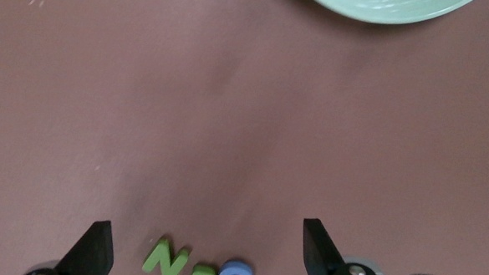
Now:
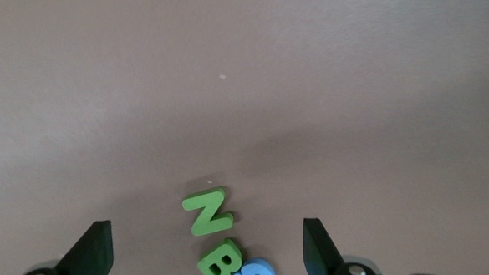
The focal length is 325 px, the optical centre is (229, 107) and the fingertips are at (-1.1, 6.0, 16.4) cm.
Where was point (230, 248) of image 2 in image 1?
[200, 273]
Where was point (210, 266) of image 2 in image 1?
out of view
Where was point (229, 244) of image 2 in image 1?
[198, 270]
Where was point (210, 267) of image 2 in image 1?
out of view
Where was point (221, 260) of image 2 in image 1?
out of view
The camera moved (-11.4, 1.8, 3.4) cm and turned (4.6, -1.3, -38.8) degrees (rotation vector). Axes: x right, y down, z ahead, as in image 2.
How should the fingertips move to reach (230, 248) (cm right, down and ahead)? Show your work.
Same point in image 1: (200, 273)
Lens distortion: small
Without the rotation = (200, 273) rotated by (-4.6, 1.3, 38.8) degrees = (96, 249)
Shift in x = 96 - 230 = -134 px
Pixels from centre = 96 - 229 = -133 px
Depth = (focal length * move right - pixels from centre * move ahead) / shift = (325 * (-11.4) - (-133) * 3.4) / (-134) = (-3705 - (-452.2)) / (-134) = -3252.8 / (-134) = 24.3 cm
Right of the camera = (x - centre x) * depth / focal length = (230 - 229) * 24.3 / 325 = 0.1 cm
Down from the camera = (y - centre y) * depth / focal length = (248 - 107) * 24.3 / 325 = 10.5 cm
From the fingertips = (right, down, depth) - fingertips = (0.1, 10.5, 24.3) - (-1.1, 6.0, 16.4) = (1.2, 4.5, 7.9) cm
Would the fingertips close on that exact spot? no
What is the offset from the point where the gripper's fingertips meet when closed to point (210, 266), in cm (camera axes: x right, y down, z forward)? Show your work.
Same point in image 1: out of view, so can't triangulate
Estimated depth ≈ 24.1 cm
Right of the camera = (x - centre x) * depth / focal length = (210 - 229) * 24.1 / 325 = -1.4 cm
Down from the camera = (y - centre y) * depth / focal length = (266 - 107) * 24.1 / 325 = 11.8 cm
From the fingertips = (right, down, depth) - fingertips = (-1.4, 11.8, 24.1) - (-1.1, 6.0, 16.4) = (-0.3, 5.8, 7.7) cm
Would the fingertips close on that exact spot? no
